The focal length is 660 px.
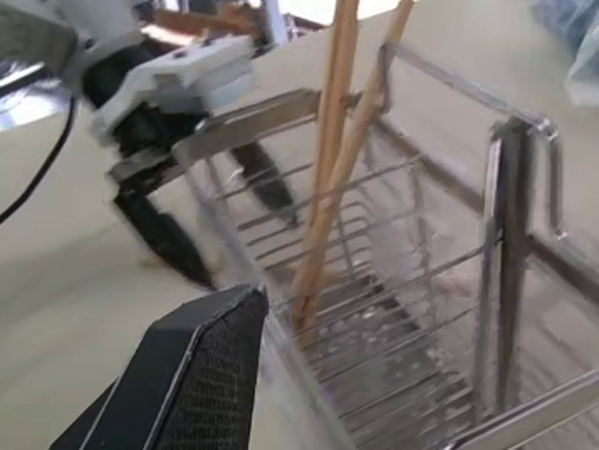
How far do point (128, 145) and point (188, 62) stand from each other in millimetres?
61

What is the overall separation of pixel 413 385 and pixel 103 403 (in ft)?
0.901

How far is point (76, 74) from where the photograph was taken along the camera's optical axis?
0.387 m

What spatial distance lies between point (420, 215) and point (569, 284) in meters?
0.104

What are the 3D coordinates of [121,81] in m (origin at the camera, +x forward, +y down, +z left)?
(0.375, -0.077, 0.095)

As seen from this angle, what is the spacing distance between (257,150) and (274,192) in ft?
0.086

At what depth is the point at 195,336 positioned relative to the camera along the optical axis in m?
0.076

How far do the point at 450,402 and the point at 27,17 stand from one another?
291 millimetres

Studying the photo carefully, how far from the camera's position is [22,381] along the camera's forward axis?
1.364ft

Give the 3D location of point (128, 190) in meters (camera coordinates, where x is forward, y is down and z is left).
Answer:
(0.382, -0.018, 0.094)

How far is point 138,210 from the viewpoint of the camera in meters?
0.383

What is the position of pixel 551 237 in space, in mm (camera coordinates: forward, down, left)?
(185, 4, -73)

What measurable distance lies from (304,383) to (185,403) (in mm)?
119

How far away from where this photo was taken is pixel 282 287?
308 mm

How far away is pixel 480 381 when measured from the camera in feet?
0.691

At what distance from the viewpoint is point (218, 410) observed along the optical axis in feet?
0.253

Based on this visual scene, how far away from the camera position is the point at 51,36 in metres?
0.372

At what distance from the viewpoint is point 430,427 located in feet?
0.996
